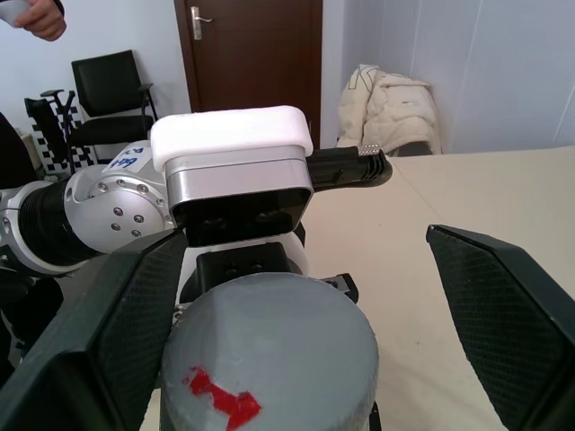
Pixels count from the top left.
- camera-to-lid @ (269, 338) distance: 7.5 cm
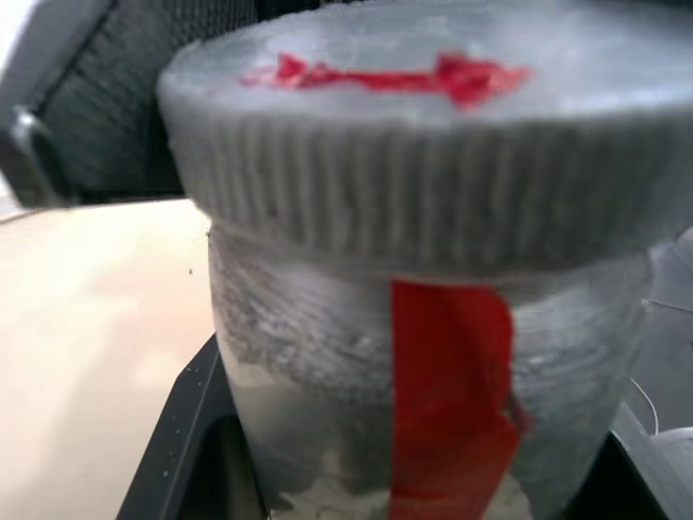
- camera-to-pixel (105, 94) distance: 5.0 cm
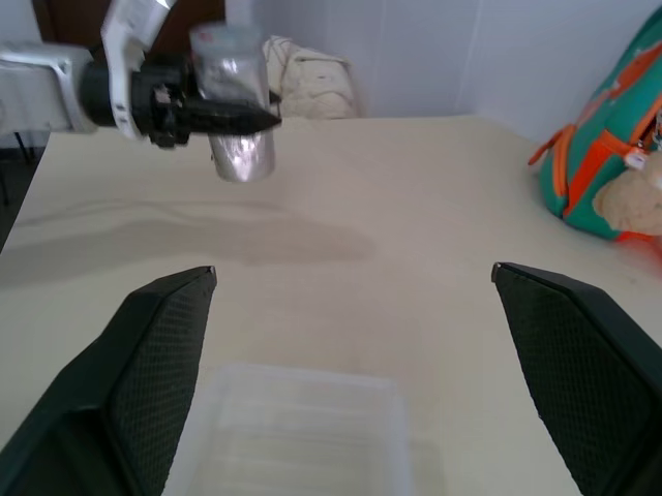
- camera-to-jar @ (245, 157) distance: 32.5 cm
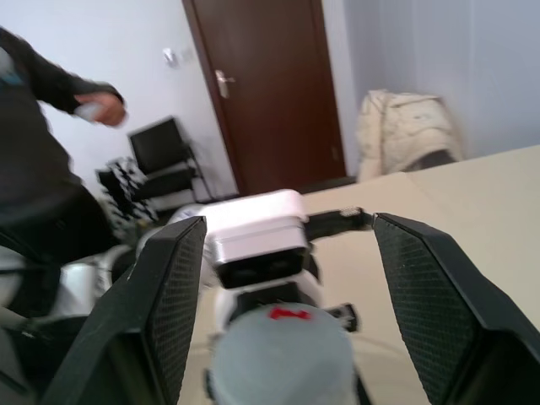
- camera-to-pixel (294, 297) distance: 16.4 cm
